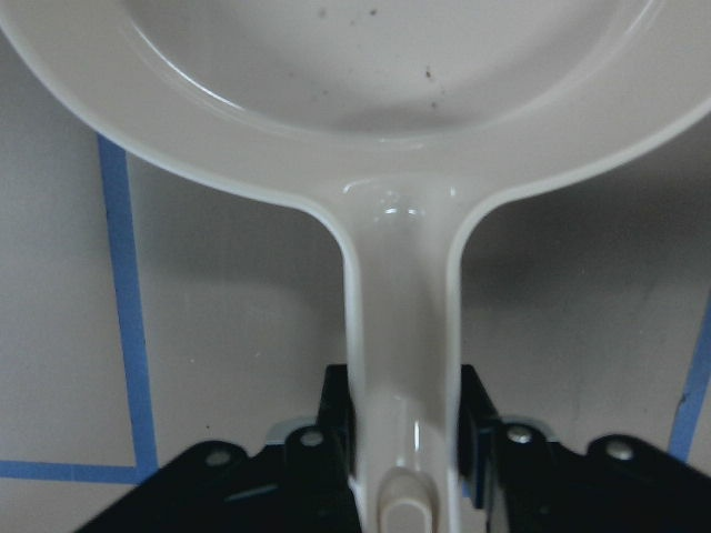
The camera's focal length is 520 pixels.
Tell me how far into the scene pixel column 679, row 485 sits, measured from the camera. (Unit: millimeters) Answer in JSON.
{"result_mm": 91}

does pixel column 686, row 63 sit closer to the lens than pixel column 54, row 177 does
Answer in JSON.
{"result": true}

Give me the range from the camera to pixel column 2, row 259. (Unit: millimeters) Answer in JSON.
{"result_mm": 204}

